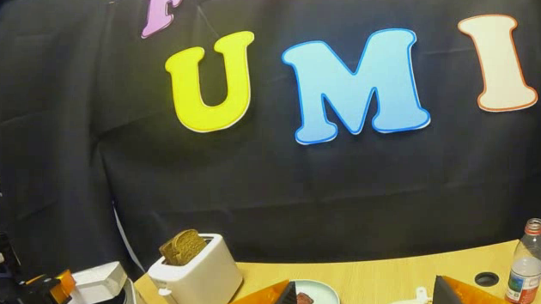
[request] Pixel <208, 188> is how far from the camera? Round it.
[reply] 86 cm.
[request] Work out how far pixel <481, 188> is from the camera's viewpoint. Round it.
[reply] It's 55 cm away.
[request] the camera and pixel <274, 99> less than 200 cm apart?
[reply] yes
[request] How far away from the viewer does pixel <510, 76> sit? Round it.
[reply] It's about 48 cm away.
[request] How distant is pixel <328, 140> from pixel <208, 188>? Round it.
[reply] Around 41 cm.
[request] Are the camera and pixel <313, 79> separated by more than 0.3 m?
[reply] yes
